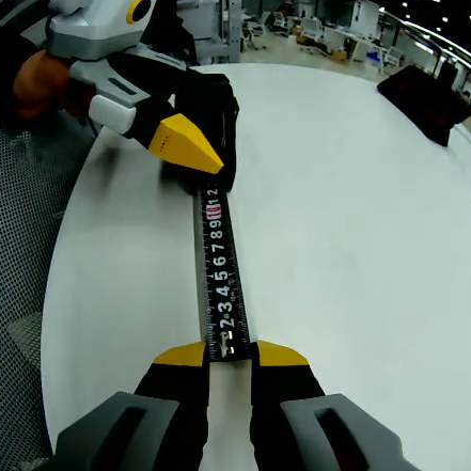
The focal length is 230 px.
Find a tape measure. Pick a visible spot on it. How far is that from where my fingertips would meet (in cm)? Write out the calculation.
Where the fingertips would meet: pixel (237, 333), depth ≈ 12.5 cm
Tape measure: pixel (226, 336), depth ≈ 10.7 cm
Ahead = object depth - fingertip depth = 10.7 - 12.5 = -1.8 cm
Right of the fingertips ≈ -0.6 cm
Down from the fingertips ≈ -0.7 cm
Distance = √(ahead² + right² + down²) = √((-1.8)² + (-0.6)² + (-0.7)²) = 2.0 cm
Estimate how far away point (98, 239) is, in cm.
16.2
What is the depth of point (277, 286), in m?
0.147
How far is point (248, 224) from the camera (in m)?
0.173
